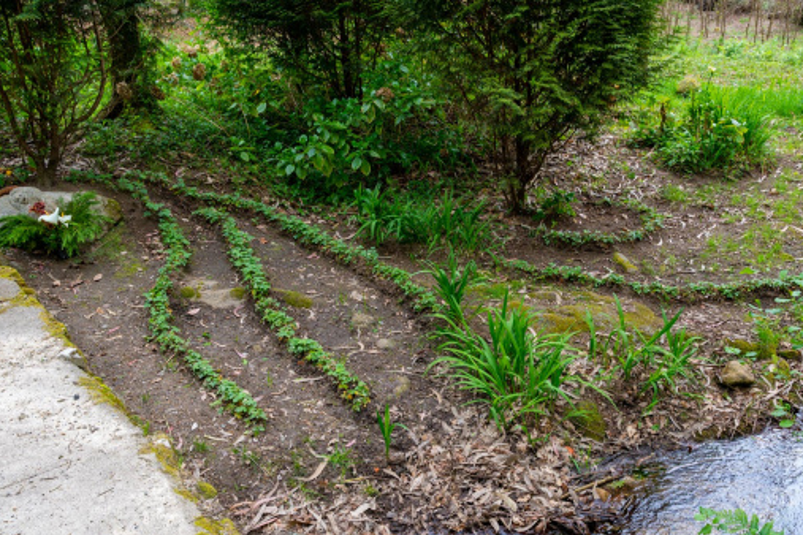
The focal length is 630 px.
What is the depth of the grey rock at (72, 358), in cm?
356.4
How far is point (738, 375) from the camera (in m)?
4.30
